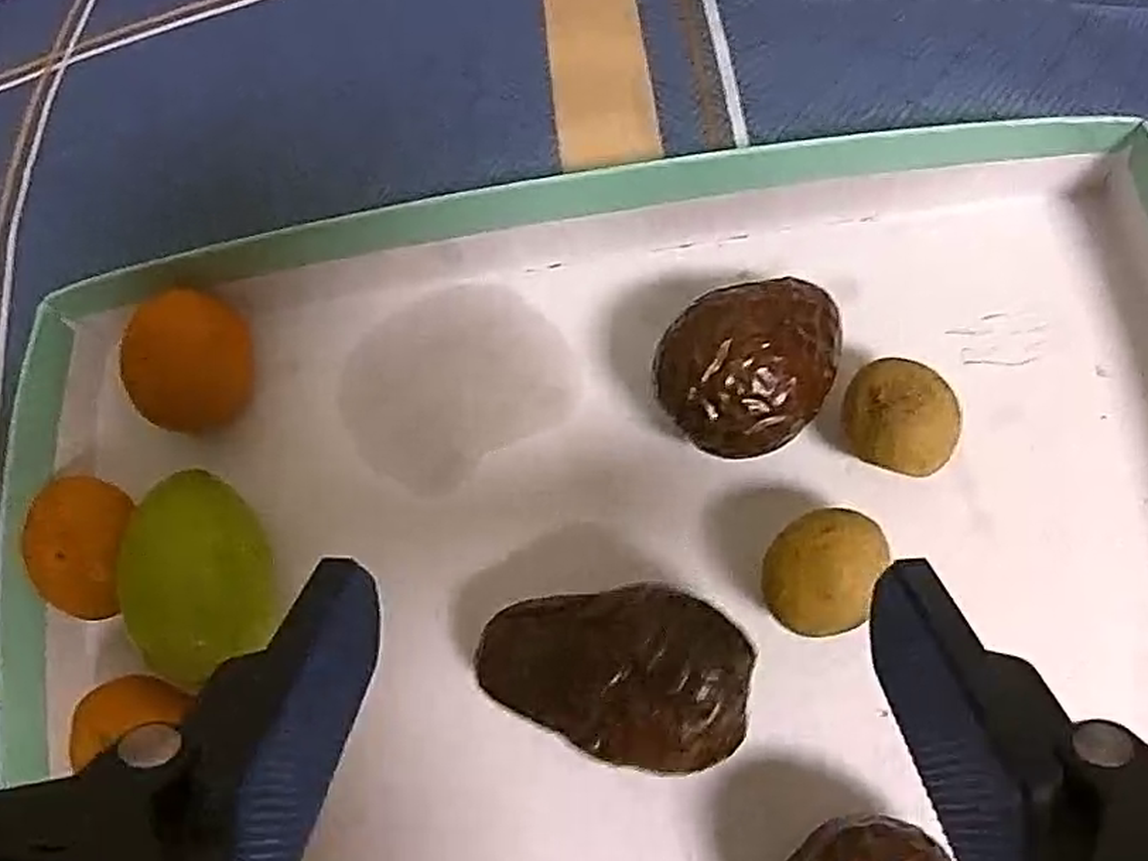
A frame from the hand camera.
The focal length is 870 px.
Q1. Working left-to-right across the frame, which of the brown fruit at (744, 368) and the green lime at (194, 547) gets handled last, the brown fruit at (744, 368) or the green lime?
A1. the brown fruit

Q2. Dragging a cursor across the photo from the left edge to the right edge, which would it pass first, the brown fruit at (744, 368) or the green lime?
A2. the green lime

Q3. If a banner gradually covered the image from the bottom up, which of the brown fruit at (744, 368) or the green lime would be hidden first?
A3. the green lime

